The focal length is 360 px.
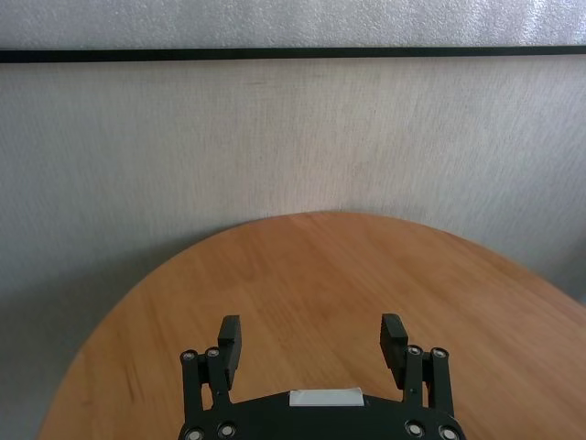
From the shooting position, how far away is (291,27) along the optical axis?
39.6cm

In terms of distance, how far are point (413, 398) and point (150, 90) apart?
0.417 metres

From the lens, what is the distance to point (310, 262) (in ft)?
1.591

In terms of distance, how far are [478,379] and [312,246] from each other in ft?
0.834

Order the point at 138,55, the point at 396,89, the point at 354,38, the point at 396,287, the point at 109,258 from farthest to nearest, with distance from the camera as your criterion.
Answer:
1. the point at 109,258
2. the point at 396,89
3. the point at 396,287
4. the point at 354,38
5. the point at 138,55

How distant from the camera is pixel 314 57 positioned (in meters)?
0.416

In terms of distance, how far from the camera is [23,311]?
54.8 cm

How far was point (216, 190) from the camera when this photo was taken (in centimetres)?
51.5

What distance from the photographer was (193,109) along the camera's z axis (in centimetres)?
44.1

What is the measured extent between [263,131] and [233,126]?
0.135 ft

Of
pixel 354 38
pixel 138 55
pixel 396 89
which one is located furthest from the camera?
pixel 396 89

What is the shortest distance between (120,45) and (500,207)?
692 millimetres

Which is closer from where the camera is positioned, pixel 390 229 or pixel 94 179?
pixel 94 179

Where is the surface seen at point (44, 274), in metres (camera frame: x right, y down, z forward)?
(-0.358, 0.074, 0.521)

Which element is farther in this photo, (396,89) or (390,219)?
(390,219)

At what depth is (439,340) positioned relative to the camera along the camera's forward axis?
1.282 ft

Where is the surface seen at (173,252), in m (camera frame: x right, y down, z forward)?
(-0.179, 0.045, 0.558)

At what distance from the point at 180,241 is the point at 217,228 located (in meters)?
0.059

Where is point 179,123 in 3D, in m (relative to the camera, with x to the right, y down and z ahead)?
(-0.137, -0.125, 0.446)

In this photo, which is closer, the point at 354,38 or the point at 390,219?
the point at 354,38

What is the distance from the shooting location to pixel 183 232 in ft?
1.781

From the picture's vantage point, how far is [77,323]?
1.931 ft

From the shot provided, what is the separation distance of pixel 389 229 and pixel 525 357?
0.238 m
